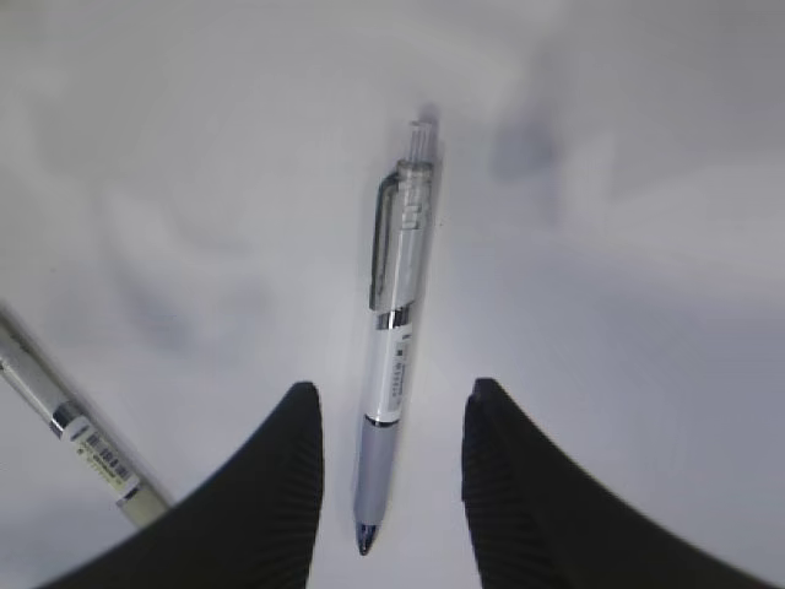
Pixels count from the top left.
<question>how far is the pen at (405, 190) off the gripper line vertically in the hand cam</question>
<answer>2.1 centimetres up.</answer>
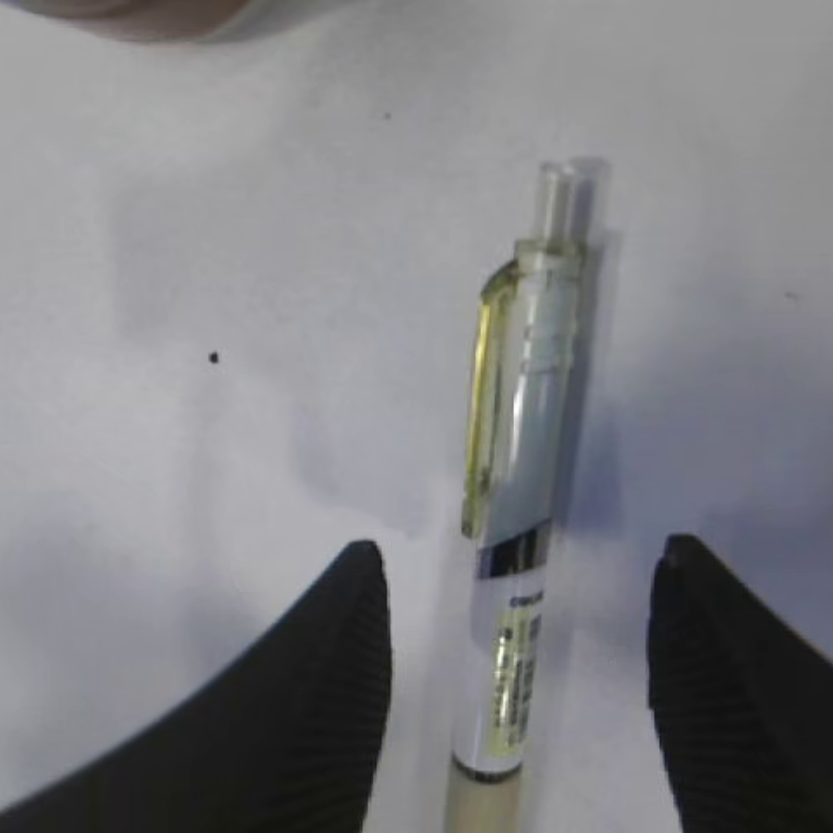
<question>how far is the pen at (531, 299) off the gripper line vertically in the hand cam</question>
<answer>3.2 centimetres up.</answer>
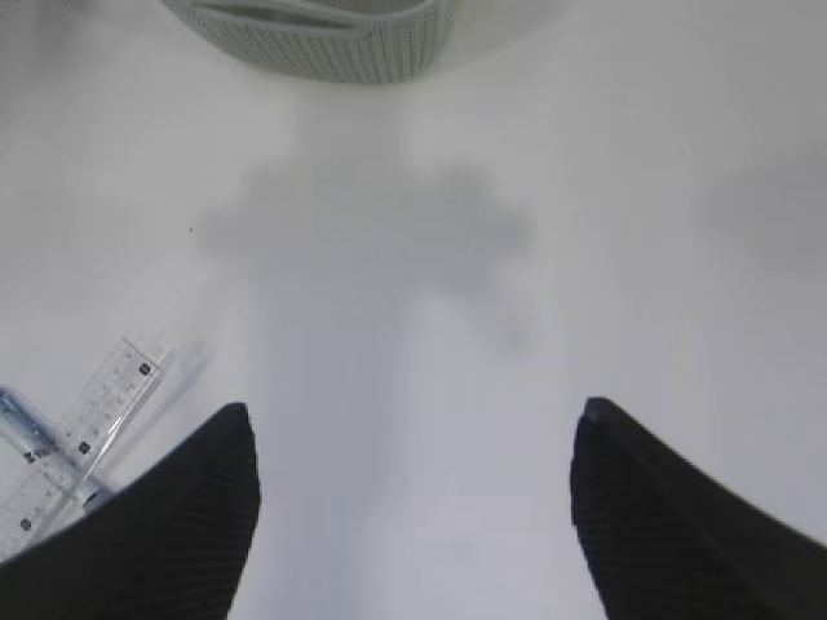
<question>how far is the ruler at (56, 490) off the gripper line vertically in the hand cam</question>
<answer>14.6 centimetres down.</answer>
